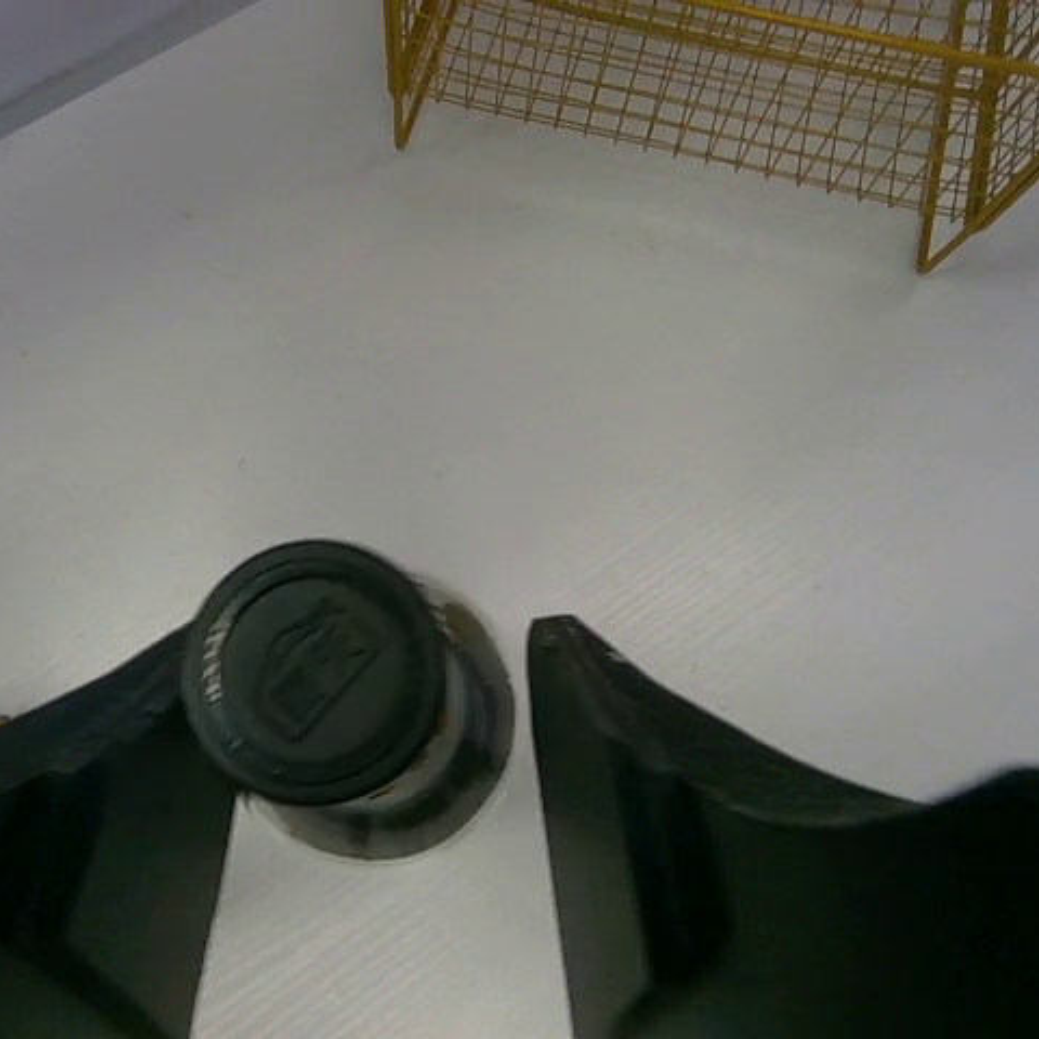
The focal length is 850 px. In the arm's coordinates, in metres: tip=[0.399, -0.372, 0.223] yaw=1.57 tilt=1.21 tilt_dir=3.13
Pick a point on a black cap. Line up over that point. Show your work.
Black cap: pixel (317, 672)
Spot straight below the gripper: (387, 629)
Gap right in the image ≈ -0.007 m
Gap up in the image ≈ -0.016 m
Image right, in the arm's axes = (cos(yaw), sin(yaw)) = (cos(1.57), sin(1.57)) = (0.001, 1.000)
Image up, in the arm's axes = (-sin(yaw), cos(yaw)) = (-1.000, 0.001)
Move = gap right × image right + gap up × image up = -0.007 × (0.001, 1.000) + (-0.016) × (-1.000, 0.001) = (0.016, -0.007) m
Goal = tip + move = (0.399, -0.372) + (0.016, -0.007) = (0.415, -0.379) m
Length of the move = √(0.016² + (-0.007)²) = 0.017 m
Lined up before the move (within 0.02 m)? 0.017 < 0.02, so yes
